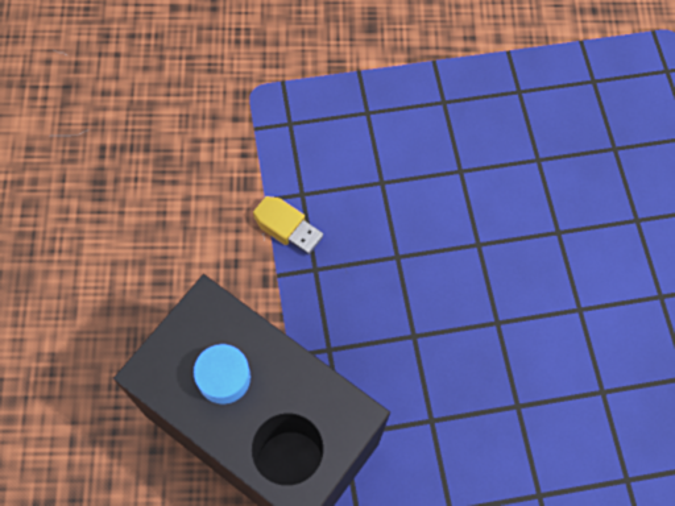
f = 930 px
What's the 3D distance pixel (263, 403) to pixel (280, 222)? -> about 5 inches
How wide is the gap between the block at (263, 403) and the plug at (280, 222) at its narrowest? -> about 2 inches
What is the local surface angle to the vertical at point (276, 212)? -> about 89 deg
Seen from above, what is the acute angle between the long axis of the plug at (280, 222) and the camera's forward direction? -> about 57 deg
